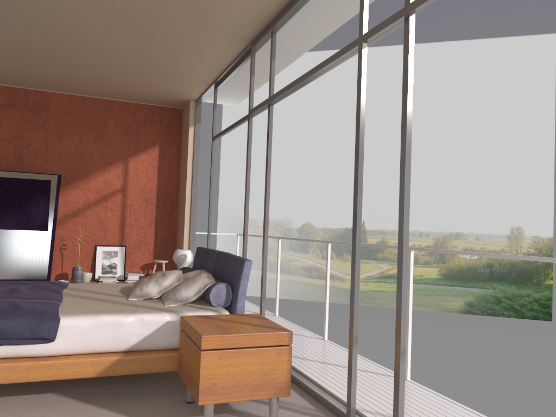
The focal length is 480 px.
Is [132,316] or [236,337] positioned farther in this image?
[132,316]

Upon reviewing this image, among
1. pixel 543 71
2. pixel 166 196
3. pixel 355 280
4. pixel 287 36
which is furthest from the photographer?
pixel 543 71

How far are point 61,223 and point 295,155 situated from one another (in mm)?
18083

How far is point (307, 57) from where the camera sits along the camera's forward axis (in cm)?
2479

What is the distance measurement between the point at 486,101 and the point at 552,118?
282 cm

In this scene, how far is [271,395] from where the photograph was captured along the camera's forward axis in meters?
2.85

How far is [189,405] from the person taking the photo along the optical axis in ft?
10.4

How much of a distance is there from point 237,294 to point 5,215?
468 cm

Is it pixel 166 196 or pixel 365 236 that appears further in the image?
pixel 365 236

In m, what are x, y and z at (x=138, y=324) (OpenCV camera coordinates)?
(-0.95, 0.79, 3.27)

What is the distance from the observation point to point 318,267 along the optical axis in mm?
24032

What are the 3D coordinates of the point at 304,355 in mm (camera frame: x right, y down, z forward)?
(238, 1301, 4265)

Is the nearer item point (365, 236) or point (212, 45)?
point (212, 45)

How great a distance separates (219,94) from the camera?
7186mm

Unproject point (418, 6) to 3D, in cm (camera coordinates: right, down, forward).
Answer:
(74, -106, 252)

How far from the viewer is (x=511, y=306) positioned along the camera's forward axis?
840 inches

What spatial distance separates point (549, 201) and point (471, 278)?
4.75 metres

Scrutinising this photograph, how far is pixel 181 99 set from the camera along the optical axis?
24.7 feet

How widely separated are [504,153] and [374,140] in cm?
582

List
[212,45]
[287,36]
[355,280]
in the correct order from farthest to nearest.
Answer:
[212,45]
[287,36]
[355,280]

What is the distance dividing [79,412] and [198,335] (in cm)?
96

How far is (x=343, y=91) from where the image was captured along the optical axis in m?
24.1

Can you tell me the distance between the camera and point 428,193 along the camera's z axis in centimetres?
2264
